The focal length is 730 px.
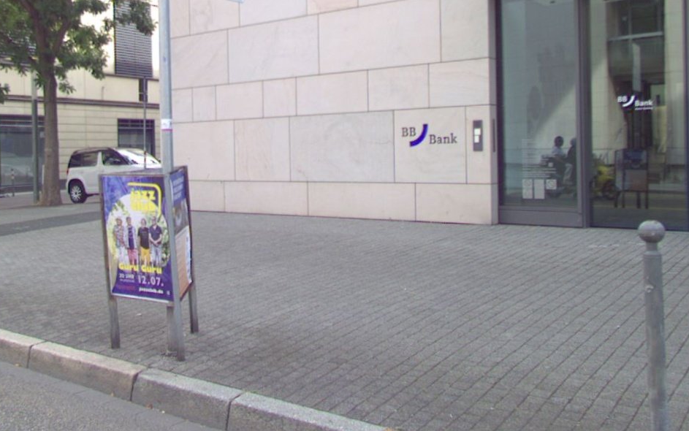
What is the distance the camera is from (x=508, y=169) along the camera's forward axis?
11.3 m

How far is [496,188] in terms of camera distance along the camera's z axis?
1098 cm

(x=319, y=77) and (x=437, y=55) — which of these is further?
(x=319, y=77)

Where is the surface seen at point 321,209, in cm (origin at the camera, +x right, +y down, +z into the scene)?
(-42, -11, 1249)

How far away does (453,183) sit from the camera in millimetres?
11284

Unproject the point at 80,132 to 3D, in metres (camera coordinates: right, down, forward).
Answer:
(-12.99, -3.94, 34.29)

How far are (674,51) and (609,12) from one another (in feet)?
9.11

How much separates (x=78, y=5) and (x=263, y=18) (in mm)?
8844

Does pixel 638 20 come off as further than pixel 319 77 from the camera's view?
Yes

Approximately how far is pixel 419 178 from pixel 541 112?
18.5m

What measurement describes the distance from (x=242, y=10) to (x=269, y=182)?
3102 mm

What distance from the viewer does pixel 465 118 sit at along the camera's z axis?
11056mm

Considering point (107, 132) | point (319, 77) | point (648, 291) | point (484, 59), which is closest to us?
point (648, 291)

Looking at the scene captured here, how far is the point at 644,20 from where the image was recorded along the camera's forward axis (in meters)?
18.5

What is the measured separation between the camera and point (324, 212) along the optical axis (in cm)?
1243

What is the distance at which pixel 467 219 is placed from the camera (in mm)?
11193

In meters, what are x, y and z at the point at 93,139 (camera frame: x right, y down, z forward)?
(-12.58, -3.67, 35.11)

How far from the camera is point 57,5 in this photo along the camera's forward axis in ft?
53.4

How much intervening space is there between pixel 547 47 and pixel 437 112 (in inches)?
736

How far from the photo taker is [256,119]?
13019 mm

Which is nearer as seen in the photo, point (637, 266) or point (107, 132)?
point (637, 266)

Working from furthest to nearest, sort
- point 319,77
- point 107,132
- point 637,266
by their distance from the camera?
point 107,132, point 319,77, point 637,266

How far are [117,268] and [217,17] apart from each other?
6.77m
